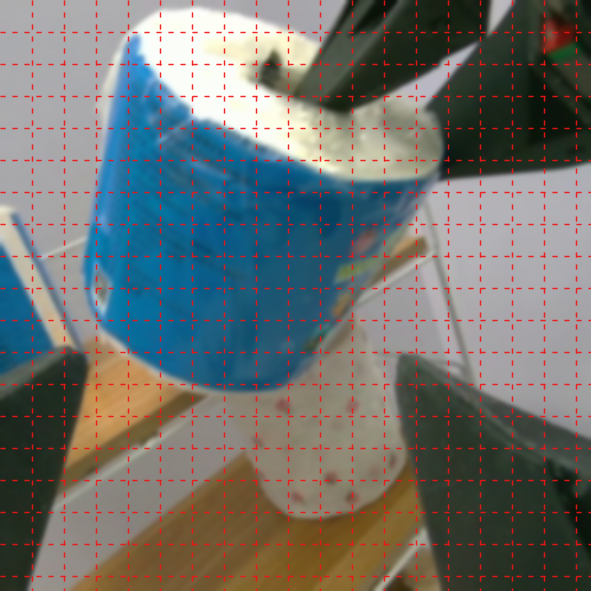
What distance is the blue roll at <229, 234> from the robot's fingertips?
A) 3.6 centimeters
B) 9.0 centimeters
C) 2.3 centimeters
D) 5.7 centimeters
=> A) 3.6 centimeters
